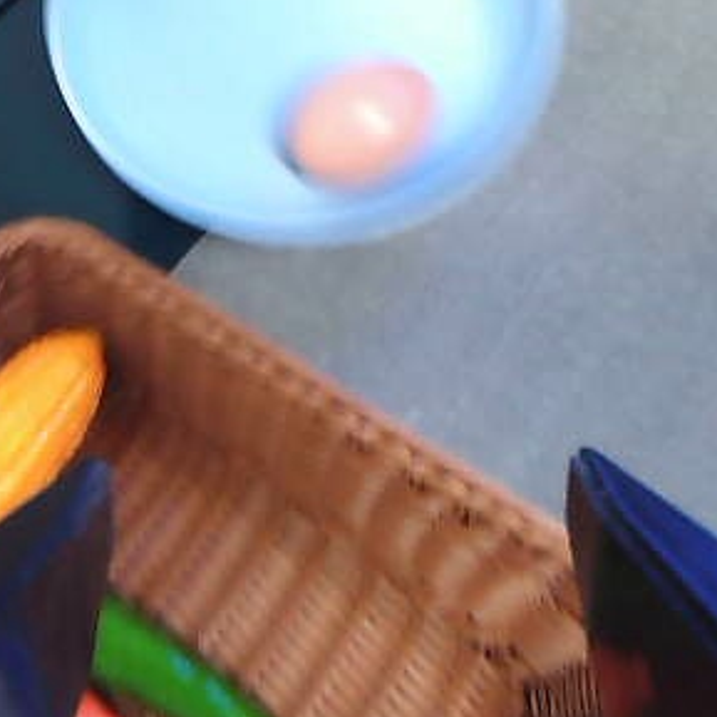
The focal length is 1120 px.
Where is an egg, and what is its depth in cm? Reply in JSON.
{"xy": [360, 125], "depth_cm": 44.0}
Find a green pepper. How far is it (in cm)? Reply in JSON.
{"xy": [140, 661], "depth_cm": 38.1}
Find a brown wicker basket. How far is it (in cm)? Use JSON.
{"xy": [393, 604], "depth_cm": 42.4}
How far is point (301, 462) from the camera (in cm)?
42.1
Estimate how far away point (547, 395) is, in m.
0.467
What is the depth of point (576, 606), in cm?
38.3
